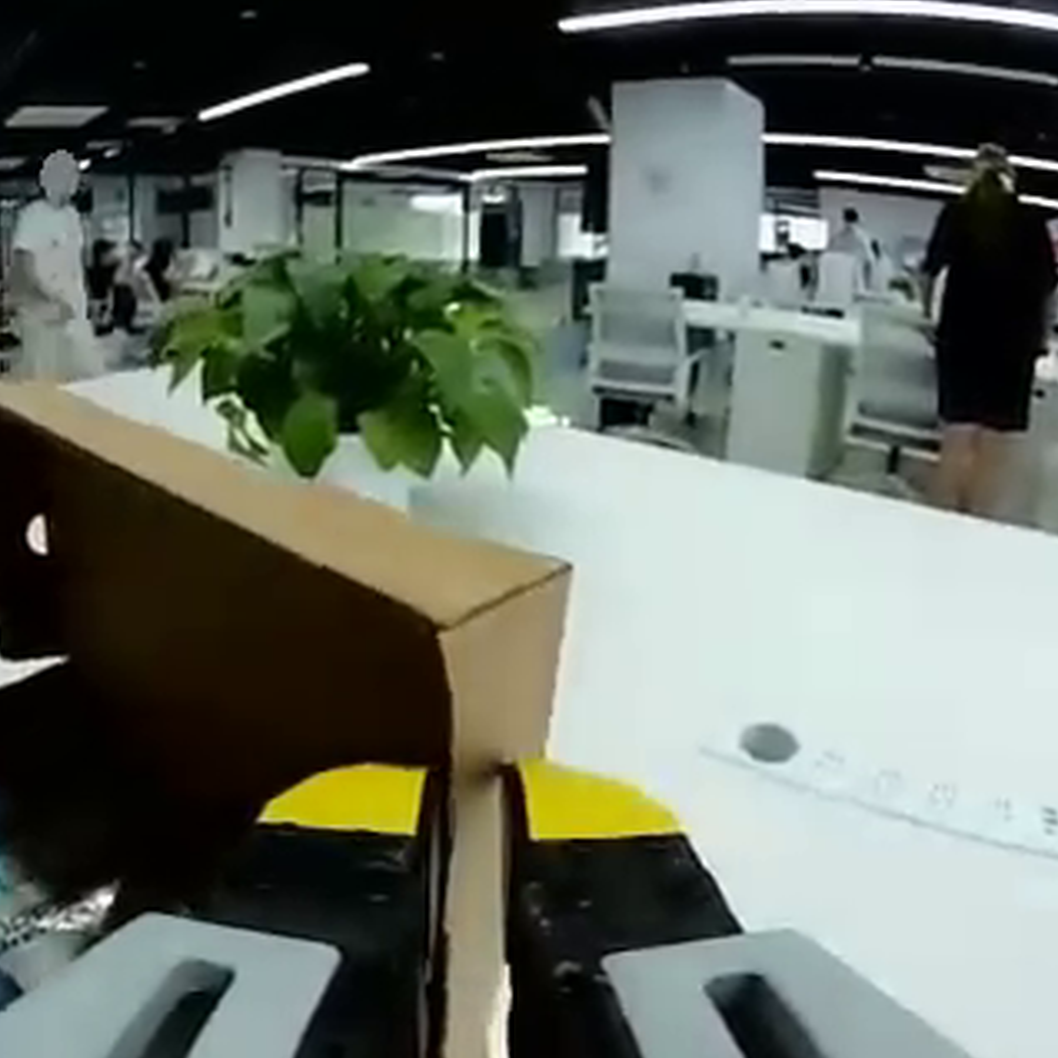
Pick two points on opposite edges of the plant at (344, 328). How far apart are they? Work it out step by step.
True span ≈ 15.3 cm
Edge pixels: (344, 257), (344, 434)
Span in the image = 434 - 257 = 177 px
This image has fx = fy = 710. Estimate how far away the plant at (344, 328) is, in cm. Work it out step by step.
Depth = focal length × true span / span in the image = 710 × 15.3 / 177 = 61.4 cm
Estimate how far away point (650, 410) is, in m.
3.380
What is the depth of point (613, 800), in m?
0.091
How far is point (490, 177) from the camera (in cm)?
538.4
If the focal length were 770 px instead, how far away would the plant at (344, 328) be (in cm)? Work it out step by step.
Depth = focal length × true span / span in the image = 770 × 15.3 / 177 = 66.6 cm
